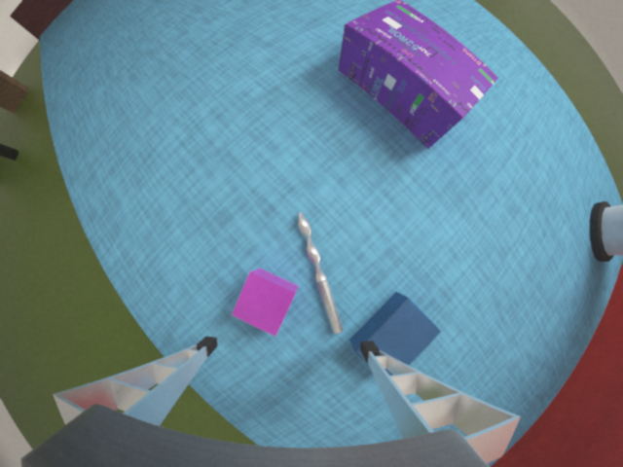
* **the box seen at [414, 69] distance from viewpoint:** 0.15 metres
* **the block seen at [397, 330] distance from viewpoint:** 0.17 metres
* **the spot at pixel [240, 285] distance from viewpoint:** 0.20 metres
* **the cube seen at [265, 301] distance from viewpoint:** 0.17 metres
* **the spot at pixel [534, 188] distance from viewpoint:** 0.21 metres
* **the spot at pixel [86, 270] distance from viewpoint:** 0.97 metres
